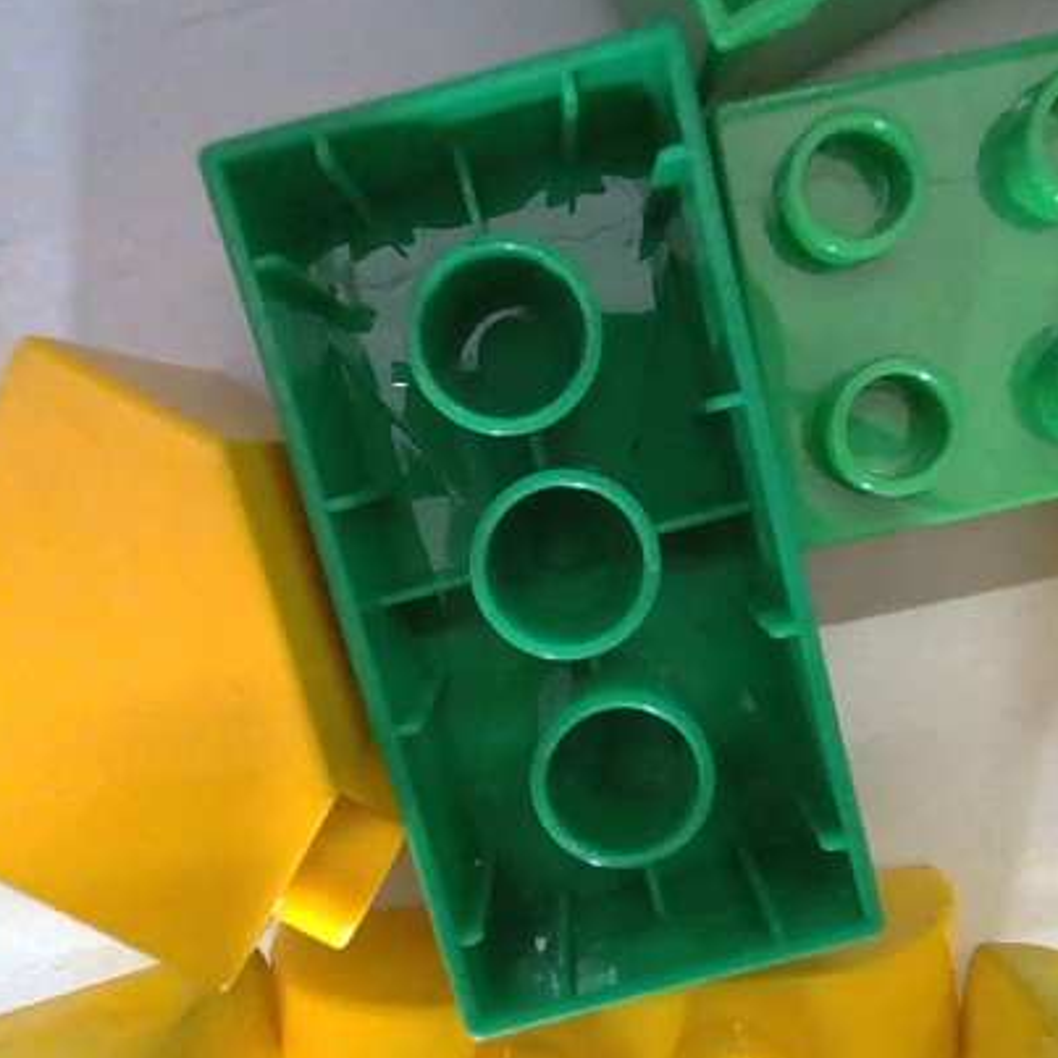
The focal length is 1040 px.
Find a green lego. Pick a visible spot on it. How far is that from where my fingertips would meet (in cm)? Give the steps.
Where the fingertips would meet: at (619, 999), depth ≈ 9.4 cm
Green lego: at (486, 274), depth ≈ 7.0 cm
Ahead = object depth - fingertip depth = 7.0 - 9.4 = -2.4 cm
Right of the fingertips ≈ -0.9 cm
Down from the fingertips ≈ -5.8 cm
Straight-line distance = sqrt(ahead^2 + right^2 + down^2) = sqrt((-2.4)^2 + (-0.9)^2 + (-5.8)^2) = 6.3 cm
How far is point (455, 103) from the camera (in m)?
0.065
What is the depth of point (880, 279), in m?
0.070
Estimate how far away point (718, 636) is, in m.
0.081
